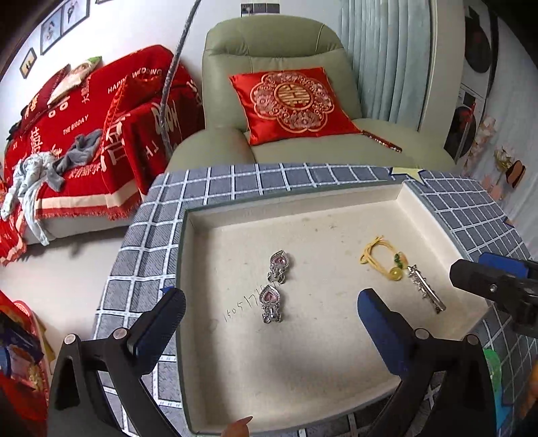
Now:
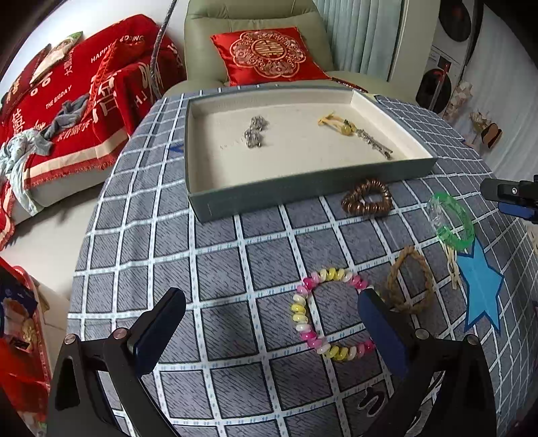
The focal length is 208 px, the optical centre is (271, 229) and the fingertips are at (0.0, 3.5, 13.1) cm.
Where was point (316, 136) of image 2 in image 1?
[357, 287]
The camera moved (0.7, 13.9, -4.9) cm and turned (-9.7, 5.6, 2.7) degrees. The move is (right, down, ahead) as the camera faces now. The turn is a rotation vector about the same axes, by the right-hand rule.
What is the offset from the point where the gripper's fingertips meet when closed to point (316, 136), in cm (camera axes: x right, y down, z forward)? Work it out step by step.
Same point in image 1: (357, 287)
Lens distortion: too large to triangulate
Depth ≈ 23.8 cm
Right of the camera ≈ 5.7 cm
Down from the camera ≈ -11.7 cm
From the fingertips = (right, down, depth) - fingertips = (5.7, -11.7, 23.8) - (0.0, 3.5, 13.1) = (5.7, -15.2, 10.7) cm
Between the fingers? no
